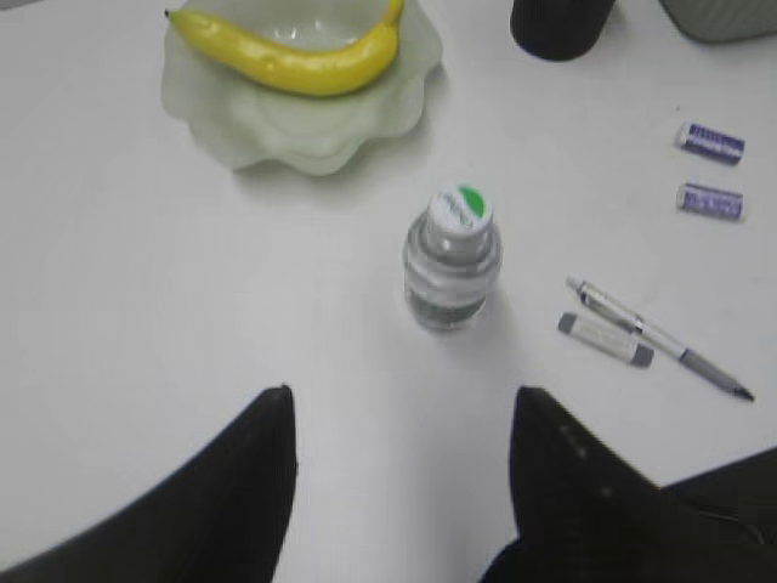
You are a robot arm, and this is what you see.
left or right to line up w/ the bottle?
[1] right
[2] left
1

